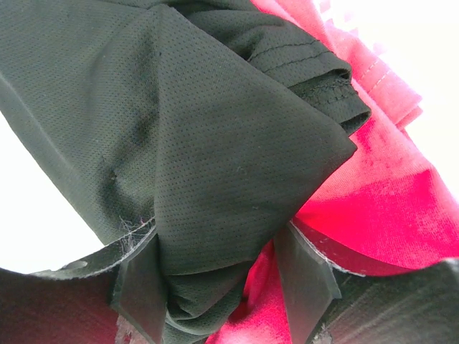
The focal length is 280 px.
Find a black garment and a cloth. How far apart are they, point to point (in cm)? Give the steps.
Black garment: at (153, 107), depth ≈ 11.9 cm
Cloth: at (386, 206), depth ≈ 15.4 cm
Offset across the image ≈ 12.8 cm
Depth offset = 15.4 - 11.9 = 3.5 cm
Distance = √(offset across the image² + depth offset²) = √(12.8² + 3.5²) = 13.3 cm
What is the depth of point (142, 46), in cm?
11.5
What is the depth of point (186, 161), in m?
0.103
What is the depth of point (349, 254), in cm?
8.3
